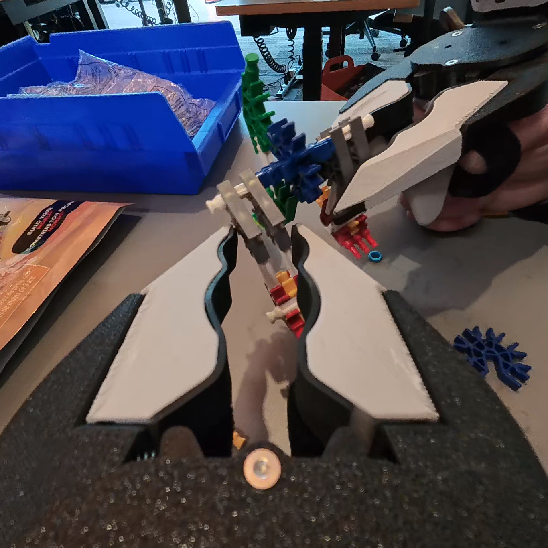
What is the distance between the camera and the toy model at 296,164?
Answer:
13.9 cm
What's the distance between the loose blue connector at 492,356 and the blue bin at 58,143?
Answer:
37.6 cm
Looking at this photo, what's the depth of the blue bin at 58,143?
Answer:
28.9 cm
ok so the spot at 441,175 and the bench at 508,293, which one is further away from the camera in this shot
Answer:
the bench at 508,293
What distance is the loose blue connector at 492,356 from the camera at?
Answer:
18.9 cm
